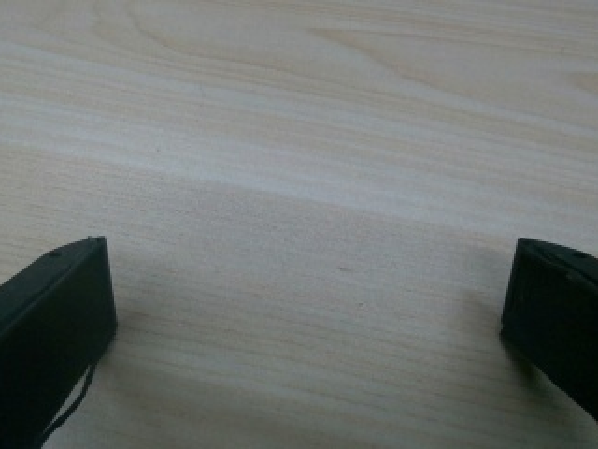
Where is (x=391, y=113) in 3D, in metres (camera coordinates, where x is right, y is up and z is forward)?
(0.029, 0.036, 0.132)

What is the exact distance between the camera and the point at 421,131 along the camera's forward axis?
0.425 ft

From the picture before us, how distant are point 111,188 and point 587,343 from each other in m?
0.115

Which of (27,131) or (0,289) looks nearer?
(0,289)

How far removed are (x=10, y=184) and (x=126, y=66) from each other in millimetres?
54

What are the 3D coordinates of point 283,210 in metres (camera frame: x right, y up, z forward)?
(-0.005, 0.004, 0.114)

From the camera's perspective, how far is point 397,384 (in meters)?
0.095

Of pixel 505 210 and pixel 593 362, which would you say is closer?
pixel 593 362

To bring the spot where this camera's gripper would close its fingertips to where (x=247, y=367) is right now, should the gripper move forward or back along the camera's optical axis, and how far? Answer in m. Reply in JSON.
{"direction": "back", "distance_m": 0.019}

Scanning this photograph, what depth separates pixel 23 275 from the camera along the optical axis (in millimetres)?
63

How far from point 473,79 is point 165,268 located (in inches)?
4.65

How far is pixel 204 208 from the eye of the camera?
0.112 metres

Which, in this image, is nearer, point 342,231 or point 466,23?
point 342,231

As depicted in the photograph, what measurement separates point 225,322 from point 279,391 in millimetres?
21

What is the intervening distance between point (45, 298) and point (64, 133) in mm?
79

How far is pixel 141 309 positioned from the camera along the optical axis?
3.86 inches

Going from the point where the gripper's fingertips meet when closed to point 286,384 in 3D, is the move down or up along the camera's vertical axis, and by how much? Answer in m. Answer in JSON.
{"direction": "down", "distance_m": 0.028}

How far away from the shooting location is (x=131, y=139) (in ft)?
0.397

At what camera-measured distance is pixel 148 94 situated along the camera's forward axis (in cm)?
13.0

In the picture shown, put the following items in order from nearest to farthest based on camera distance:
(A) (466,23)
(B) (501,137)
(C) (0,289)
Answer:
(C) (0,289), (B) (501,137), (A) (466,23)

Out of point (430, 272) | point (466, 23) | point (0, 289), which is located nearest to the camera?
point (0, 289)

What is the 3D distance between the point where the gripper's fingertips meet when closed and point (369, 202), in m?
0.024

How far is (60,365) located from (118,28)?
0.125m

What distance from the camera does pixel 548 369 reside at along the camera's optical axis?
81 millimetres

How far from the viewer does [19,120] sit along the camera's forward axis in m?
0.122

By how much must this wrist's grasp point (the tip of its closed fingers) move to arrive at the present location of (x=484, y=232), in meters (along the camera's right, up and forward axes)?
(0.050, 0.006, 0.002)

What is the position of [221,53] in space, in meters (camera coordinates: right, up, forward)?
(-0.027, 0.060, 0.140)
